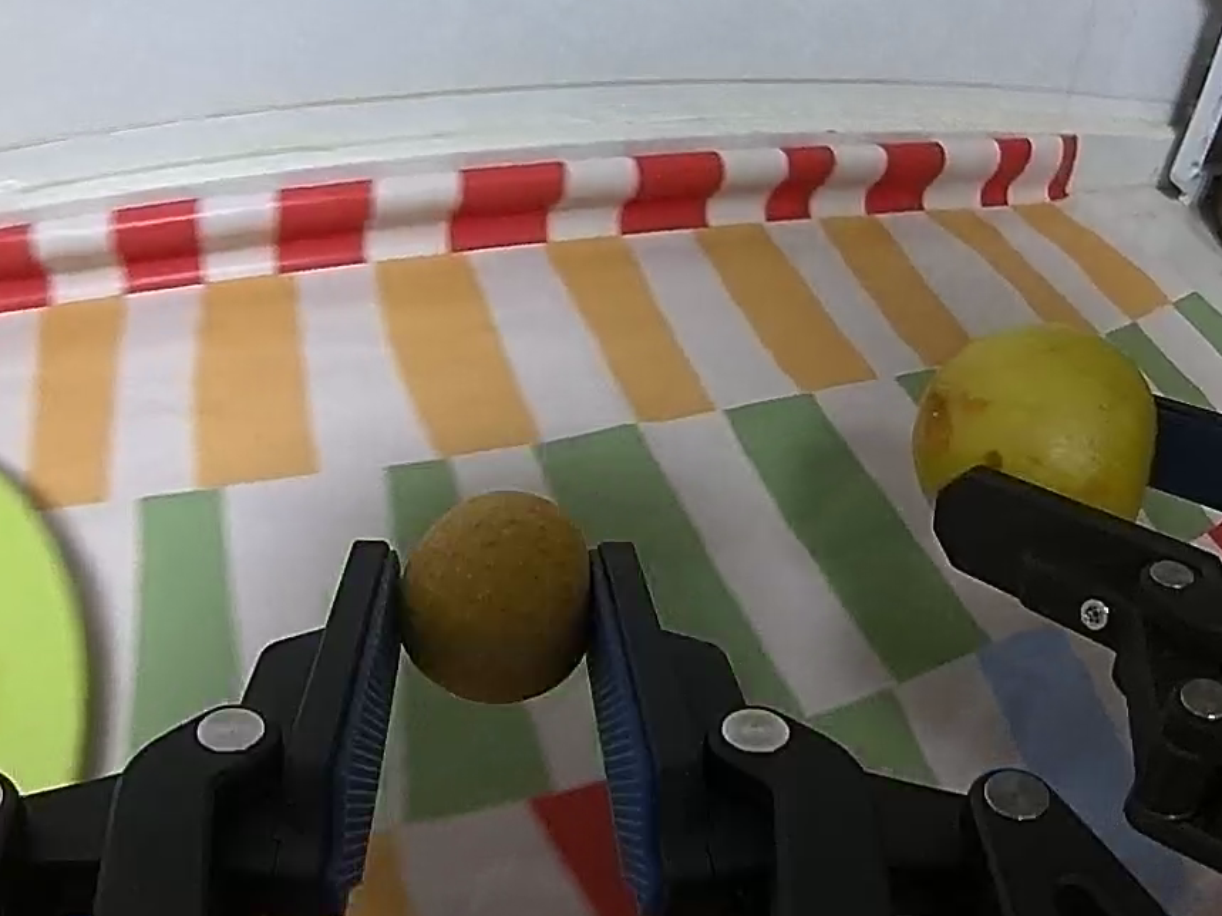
What is the distance between the camera and the small brownish-yellow round fruit at <497, 575>?
A. 109 mm B. 227 mm
A
How wide do my fingers need to spread to hold the small brownish-yellow round fruit at <497, 575>?
A. 23 mm B. 43 mm C. 13 mm D. 78 mm
A
How far do you reckon the large yellow-green round fruit at <1042, 401> is from the small brownish-yellow round fruit at <497, 575>?
A. 101 mm B. 264 mm C. 163 mm D. 426 mm
A
Between the large yellow-green round fruit at <1042, 401> and the light green plate at <22, 633>, what's closest to the camera?
A. the large yellow-green round fruit B. the light green plate
A
